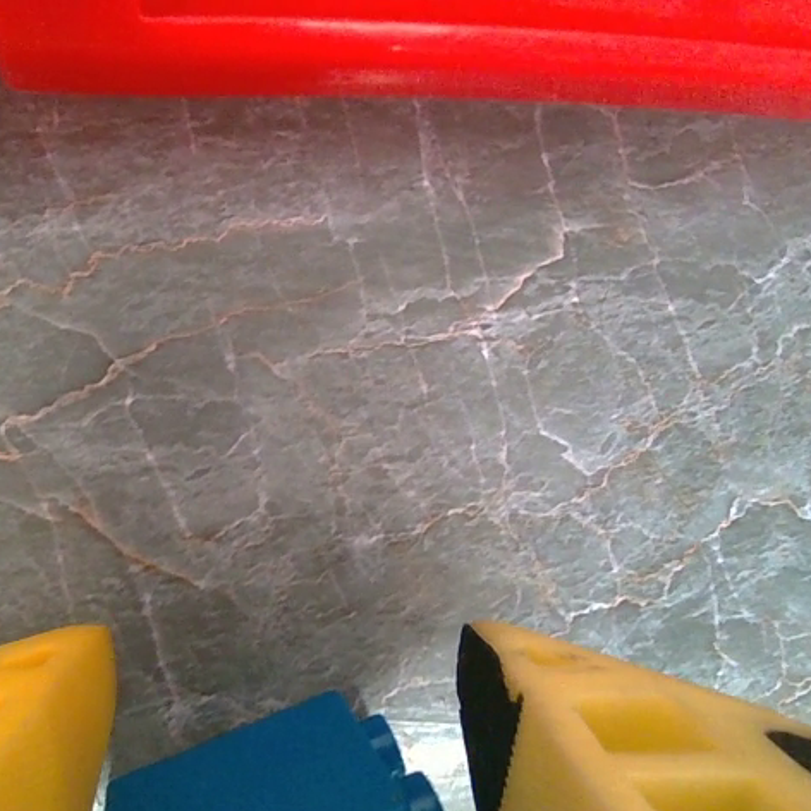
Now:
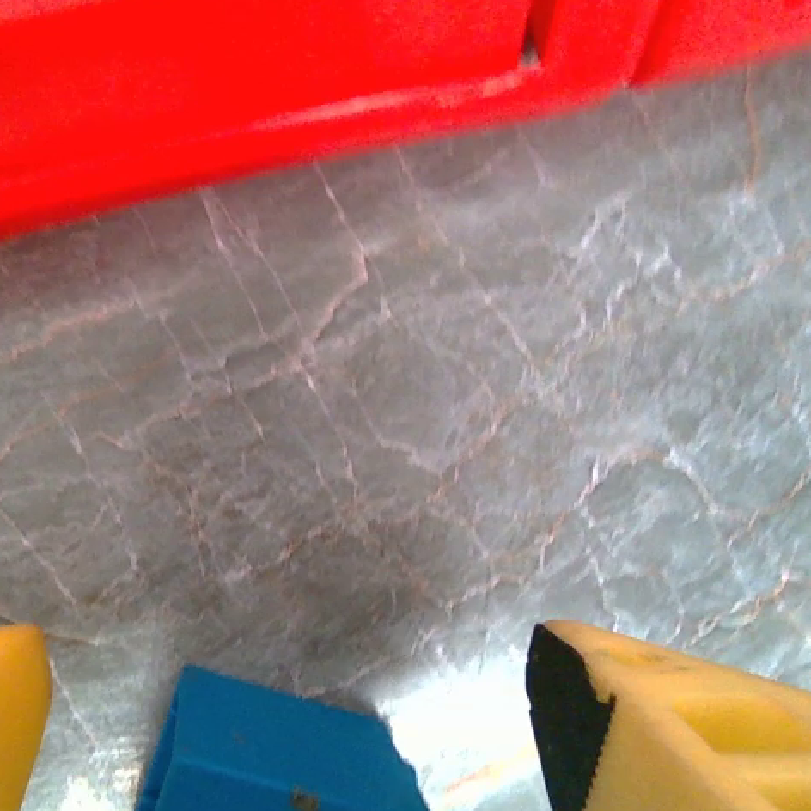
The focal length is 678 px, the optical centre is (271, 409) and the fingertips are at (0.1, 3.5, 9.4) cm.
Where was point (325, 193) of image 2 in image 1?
[540, 158]
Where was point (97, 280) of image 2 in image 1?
[290, 186]
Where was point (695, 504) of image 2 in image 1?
out of view
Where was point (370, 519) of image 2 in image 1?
[512, 509]
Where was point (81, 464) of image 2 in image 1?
[230, 383]
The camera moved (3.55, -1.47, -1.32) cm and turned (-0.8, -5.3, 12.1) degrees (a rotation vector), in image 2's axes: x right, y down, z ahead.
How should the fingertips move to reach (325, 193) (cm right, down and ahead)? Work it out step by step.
In image 1: (540, 158)
Lens distortion: small
With the camera's turn undone = (540, 158) rotated by (0.8, 5.3, -12.1) degrees = (553, 77)
Parallax in x = 553 − 325 = 228 px
Pixels from centre = 553 − 271 = 282 px
Depth = (focal length × move right − pixels from centre × move ahead) ÷ parallax = (678 × 3.55 − 282 × (-1.32)) ÷ 228 = (2406.9 − (-372.24)) ÷ 228 = 2779.14 ÷ 228 = 12.2 cm
Right of the camera = (x − centre x) × depth ÷ focal length = (325 − 271) × 12.2 ÷ 678 = 1.0 cm
Down from the camera = (y − centre y) × depth ÷ focal length = (193 − 409) × 12.2 ÷ 678 = -3.9 cm
Offset = (right, down, depth) − fingertips = (1.0, -3.9, 12.2) − (0.1, 3.5, 9.4) = (0.9, -7.4, 2.8) cm
Would closing now pinch that exact spot? no
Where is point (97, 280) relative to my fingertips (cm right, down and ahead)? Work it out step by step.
In image 1: (290, 186)
Lens distortion: small
With the camera's turn undone = (290, 186) rotated by (0.8, 5.3, -12.1) degrees = (304, 169)
Parallax in x = 304 − 97 = 207 px
Pixels from centre = 304 − 271 = 33 px
Depth = (focal length × move right − pixels from centre × move ahead) ÷ parallax = (678 × 3.55 − 33 × (-1.32)) ÷ 207 = (2406.9 − (-43.56)) ÷ 207 = 2450.46 ÷ 207 = 11.8 cm
Right of the camera = (x − centre x) × depth ÷ focal length = (97 − 271) × 11.8 ÷ 678 = -3.0 cm
Down from the camera = (y − centre y) × depth ÷ focal length = (280 − 409) × 11.8 ÷ 678 = -2.2 cm
Offset = (right, down, depth) − fingertips = (-3.0, -2.2, 11.8) − (0.1, 3.5, 9.4) = (-3.1, -5.7, 2.4) cm
Would closing now pinch that exact spot? no
